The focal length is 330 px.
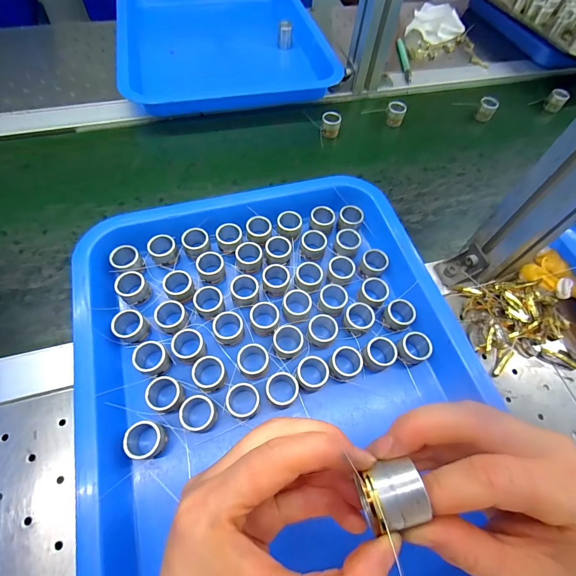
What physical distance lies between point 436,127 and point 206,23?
16.94 inches

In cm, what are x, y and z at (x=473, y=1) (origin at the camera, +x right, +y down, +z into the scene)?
(35.7, -55.4, 63.0)

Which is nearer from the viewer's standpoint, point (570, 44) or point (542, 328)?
point (542, 328)

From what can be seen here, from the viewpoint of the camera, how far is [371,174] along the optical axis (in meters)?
0.41

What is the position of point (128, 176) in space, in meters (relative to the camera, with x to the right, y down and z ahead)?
(-0.186, -0.131, 0.382)

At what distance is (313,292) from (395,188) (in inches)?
7.66

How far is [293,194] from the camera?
13.19 inches

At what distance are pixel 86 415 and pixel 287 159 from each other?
1.119 ft

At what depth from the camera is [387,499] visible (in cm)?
12.6

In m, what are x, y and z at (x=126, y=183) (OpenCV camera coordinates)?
(-0.187, -0.121, 0.377)

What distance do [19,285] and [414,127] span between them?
517 mm

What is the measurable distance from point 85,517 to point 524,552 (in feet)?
0.76

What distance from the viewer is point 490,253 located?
30.7cm

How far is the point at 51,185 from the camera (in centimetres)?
36.3

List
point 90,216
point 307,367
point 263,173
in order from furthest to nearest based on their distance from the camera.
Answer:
point 263,173
point 90,216
point 307,367

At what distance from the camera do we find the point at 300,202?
0.34m

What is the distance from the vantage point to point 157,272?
31.2cm

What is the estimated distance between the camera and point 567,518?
119 mm

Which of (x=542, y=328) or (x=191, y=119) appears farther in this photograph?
(x=191, y=119)

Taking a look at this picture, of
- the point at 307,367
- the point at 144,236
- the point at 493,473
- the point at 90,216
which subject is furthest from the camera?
the point at 90,216

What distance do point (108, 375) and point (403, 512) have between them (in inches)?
8.77

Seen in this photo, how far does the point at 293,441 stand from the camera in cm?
13.7

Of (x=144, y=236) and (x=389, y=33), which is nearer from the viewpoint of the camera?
(x=144, y=236)
